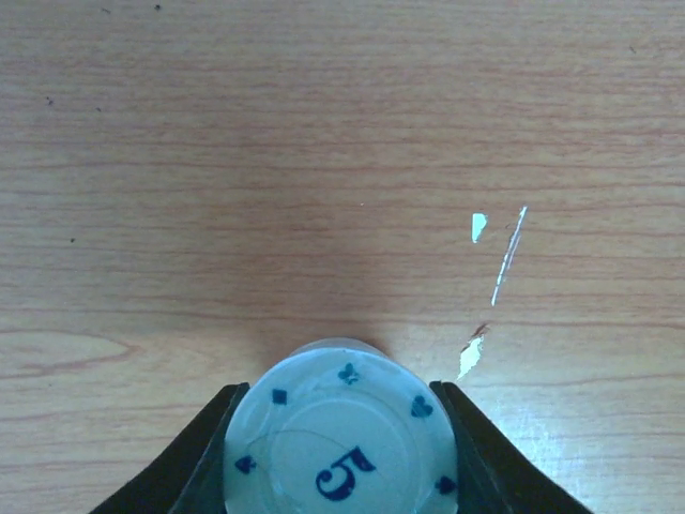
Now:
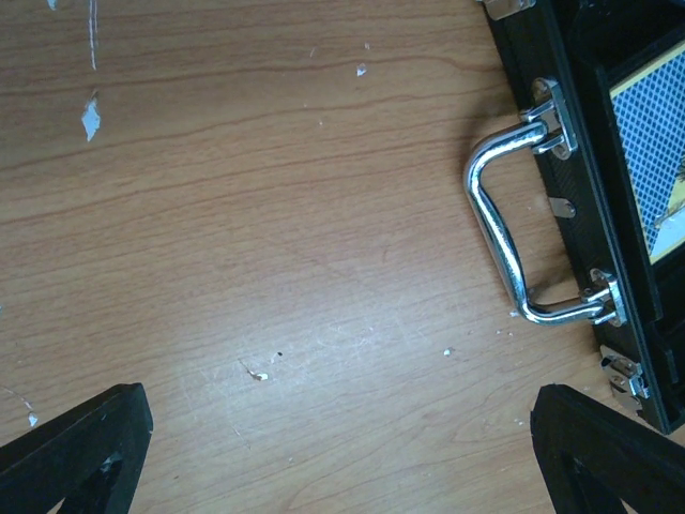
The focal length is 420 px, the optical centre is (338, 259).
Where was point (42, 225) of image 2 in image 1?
hidden
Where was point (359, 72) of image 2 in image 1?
out of view
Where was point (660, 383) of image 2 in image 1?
out of view
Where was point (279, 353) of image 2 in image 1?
out of view
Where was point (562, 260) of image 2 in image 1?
out of view
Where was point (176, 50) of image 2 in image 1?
[582, 295]
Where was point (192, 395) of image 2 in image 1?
out of view
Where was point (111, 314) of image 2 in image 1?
out of view
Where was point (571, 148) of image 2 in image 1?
out of view
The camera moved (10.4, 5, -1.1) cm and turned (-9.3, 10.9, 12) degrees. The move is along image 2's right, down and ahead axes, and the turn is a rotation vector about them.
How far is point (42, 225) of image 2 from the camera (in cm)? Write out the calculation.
Match in image 1: hidden, so can't triangulate
Estimated depth ≈ 14.8 cm
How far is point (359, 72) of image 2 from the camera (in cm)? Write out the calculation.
Match in image 1: out of view, so can't triangulate
Estimated depth ≈ 16.5 cm
